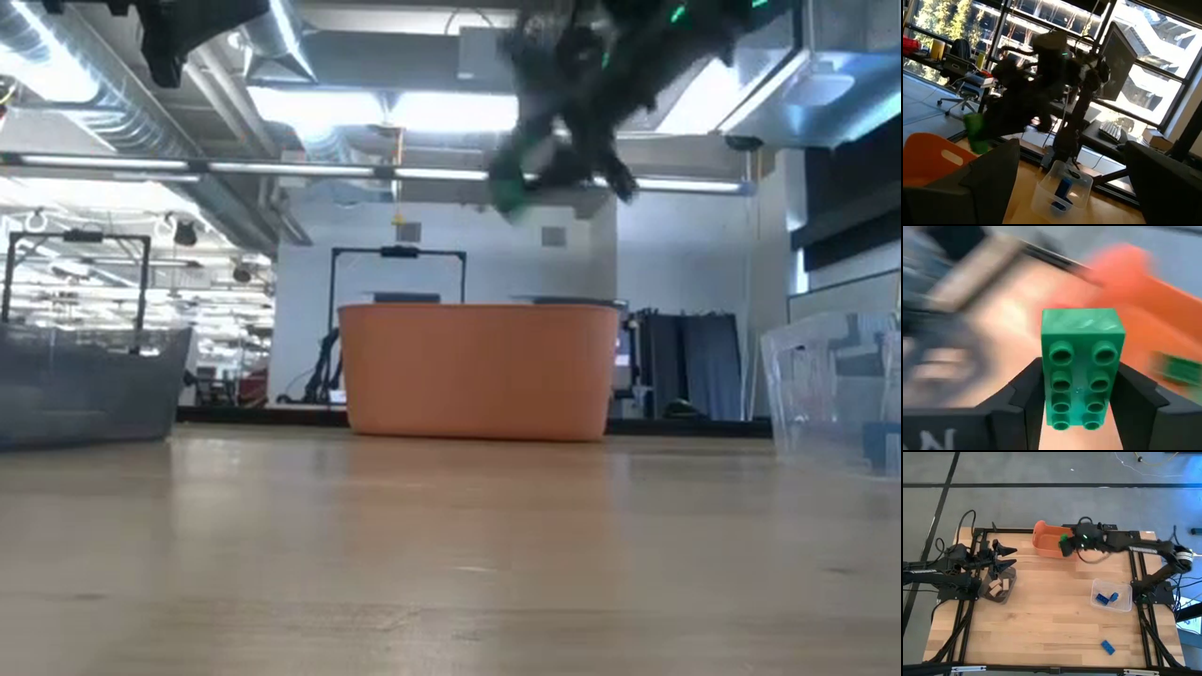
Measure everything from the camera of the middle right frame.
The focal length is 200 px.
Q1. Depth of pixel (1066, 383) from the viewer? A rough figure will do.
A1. About 9cm from the camera.

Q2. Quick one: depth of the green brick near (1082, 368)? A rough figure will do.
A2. Estimated at 8cm.

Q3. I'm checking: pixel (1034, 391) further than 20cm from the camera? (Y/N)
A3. N

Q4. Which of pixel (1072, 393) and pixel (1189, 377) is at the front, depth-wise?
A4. Pixel (1072, 393) is closer.

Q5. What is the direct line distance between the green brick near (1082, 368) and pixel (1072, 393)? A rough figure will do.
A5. approx 2cm

